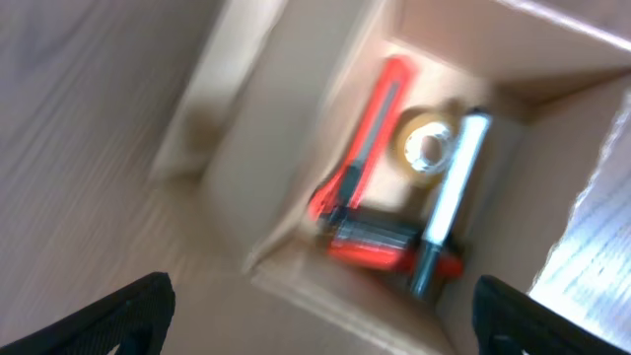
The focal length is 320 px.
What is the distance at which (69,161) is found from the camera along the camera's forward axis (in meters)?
0.310

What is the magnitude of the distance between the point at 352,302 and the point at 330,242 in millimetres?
70

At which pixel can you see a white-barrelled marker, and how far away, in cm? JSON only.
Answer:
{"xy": [453, 192], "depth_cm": 24.2}

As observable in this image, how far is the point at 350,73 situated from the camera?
18.5cm

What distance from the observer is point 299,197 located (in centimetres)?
22.8

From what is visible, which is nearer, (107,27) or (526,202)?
(526,202)

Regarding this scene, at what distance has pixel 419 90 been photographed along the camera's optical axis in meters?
0.262

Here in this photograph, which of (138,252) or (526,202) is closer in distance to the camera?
(526,202)

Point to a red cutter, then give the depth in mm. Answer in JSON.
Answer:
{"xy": [370, 128], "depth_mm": 263}

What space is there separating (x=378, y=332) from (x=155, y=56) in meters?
0.297

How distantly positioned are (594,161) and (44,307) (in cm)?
46.5

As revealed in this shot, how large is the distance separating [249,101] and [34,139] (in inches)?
9.14

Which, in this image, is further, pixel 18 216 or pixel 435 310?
pixel 18 216

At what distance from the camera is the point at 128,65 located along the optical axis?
30.0cm

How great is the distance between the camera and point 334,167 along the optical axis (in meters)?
0.271

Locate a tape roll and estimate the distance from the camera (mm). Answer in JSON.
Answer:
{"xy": [425, 148], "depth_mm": 255}

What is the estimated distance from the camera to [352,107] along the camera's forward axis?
0.250m

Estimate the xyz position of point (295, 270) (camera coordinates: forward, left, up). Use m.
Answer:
(0.203, 0.014, -0.059)

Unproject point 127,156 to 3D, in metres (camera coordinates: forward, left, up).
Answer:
(0.302, 0.180, 0.021)

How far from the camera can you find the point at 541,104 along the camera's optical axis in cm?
24.7
